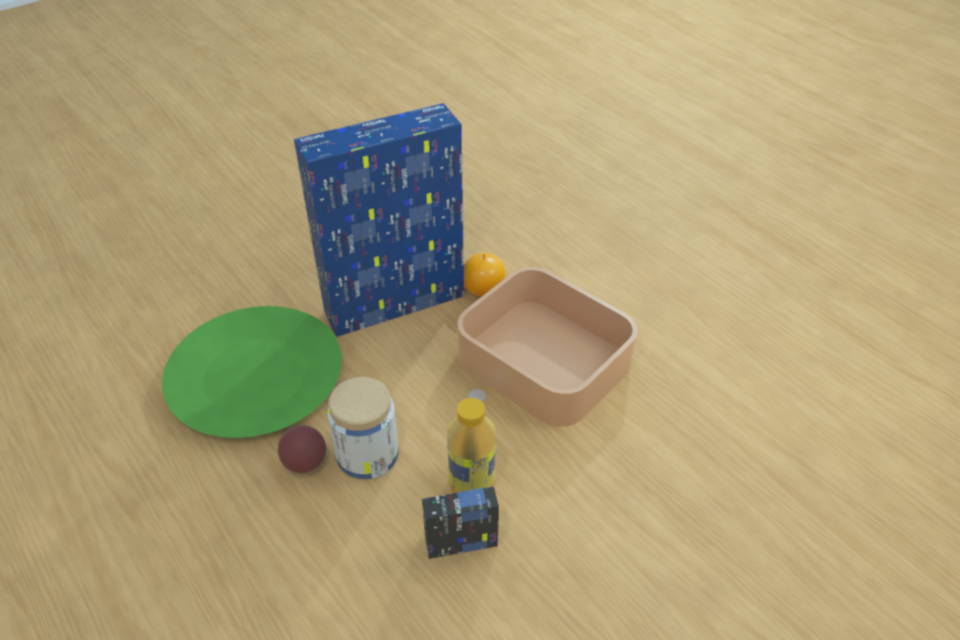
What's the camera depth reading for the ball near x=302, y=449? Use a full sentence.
The estimated depth of the ball near x=302, y=449 from the camera is 0.979 m.
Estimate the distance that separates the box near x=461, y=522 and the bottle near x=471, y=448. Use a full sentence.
The distance from the box near x=461, y=522 to the bottle near x=471, y=448 is 0.079 m.
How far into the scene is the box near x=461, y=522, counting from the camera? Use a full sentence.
The z-distance from the camera to the box near x=461, y=522 is 0.896 m.
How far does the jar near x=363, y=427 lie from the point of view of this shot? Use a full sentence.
The jar near x=363, y=427 appears at a camera distance of 0.939 m.
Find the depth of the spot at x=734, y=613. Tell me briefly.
The spot at x=734, y=613 sits 0.892 m from the camera.
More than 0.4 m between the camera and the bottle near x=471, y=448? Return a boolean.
True
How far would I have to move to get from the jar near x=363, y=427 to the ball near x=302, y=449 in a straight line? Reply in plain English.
Straight-line distance, the jar near x=363, y=427 to the ball near x=302, y=449: 0.091 m.
